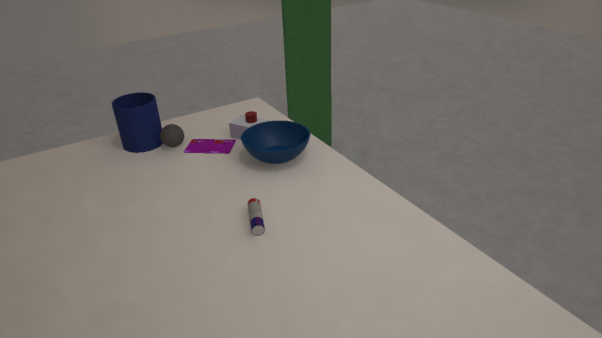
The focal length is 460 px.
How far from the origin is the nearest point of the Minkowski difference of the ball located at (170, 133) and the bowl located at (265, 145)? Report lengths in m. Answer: 0.121 meters.
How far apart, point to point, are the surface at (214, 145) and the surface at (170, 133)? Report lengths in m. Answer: 0.081 meters.
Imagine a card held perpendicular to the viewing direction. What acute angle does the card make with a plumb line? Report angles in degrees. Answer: 31°.
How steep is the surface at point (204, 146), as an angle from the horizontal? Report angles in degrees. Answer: 0°.
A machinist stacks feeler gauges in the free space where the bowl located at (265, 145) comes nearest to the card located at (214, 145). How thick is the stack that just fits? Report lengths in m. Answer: 0.042 meters.
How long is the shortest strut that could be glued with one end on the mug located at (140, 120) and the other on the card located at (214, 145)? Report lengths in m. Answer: 0.051 meters.
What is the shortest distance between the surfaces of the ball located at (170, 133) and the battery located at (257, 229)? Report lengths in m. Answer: 0.240 meters.
